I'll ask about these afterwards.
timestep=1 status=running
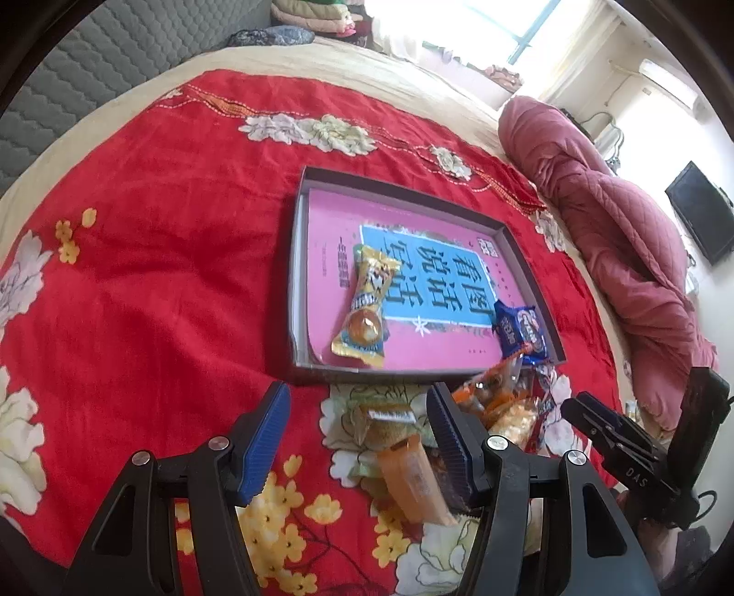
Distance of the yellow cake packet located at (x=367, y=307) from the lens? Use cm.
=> 21.0
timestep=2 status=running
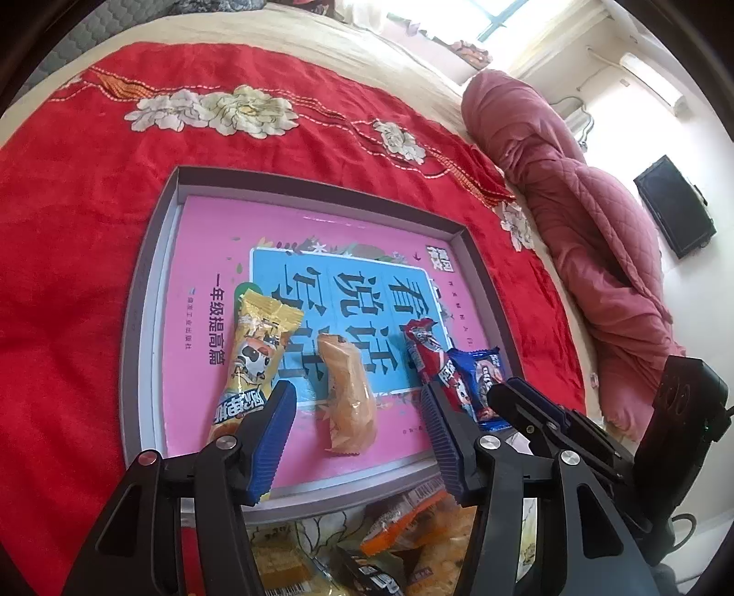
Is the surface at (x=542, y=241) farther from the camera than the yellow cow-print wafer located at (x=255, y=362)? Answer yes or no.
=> yes
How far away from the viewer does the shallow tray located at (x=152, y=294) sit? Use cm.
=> 13.8
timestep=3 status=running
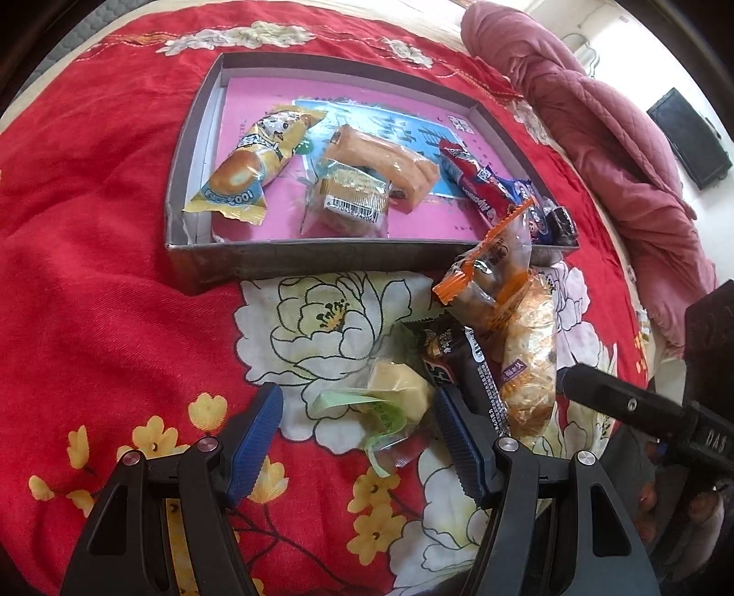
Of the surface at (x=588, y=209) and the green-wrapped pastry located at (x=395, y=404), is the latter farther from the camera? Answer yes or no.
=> no
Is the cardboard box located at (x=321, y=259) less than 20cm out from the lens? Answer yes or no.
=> yes
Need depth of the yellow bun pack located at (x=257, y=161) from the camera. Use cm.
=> 11.7
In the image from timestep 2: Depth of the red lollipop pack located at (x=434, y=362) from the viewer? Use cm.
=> 20.0
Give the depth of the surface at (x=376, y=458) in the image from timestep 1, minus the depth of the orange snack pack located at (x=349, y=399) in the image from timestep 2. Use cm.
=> 2.4
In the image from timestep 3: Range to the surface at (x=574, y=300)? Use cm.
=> 21.5
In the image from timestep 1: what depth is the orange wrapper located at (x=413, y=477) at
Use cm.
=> 14.6
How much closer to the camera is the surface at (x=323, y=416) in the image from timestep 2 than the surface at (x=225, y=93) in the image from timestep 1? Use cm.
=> 18.0
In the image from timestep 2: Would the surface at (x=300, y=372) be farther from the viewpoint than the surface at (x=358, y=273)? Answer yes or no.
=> no
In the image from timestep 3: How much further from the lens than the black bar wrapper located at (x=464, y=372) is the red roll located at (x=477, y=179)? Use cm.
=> 7.3
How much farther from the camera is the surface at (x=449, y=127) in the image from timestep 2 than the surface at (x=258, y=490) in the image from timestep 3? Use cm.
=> 50.1
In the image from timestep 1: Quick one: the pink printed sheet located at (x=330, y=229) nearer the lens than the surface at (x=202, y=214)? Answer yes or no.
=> no
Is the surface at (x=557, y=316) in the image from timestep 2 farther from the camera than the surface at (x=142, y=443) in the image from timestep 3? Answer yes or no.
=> yes
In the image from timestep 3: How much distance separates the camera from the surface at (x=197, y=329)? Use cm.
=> 10.3
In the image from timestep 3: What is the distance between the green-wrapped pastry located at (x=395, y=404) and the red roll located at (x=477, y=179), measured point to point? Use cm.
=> 17.1
